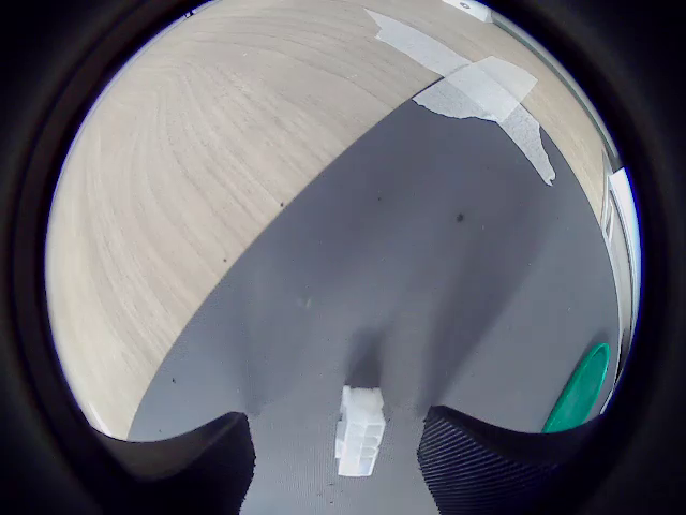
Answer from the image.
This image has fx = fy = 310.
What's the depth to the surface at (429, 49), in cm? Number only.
9.3

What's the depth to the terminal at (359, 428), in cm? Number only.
6.7

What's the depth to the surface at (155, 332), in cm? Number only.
8.9

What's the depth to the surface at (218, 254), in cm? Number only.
9.0

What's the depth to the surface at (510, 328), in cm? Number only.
9.0

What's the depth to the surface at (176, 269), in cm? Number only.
9.0

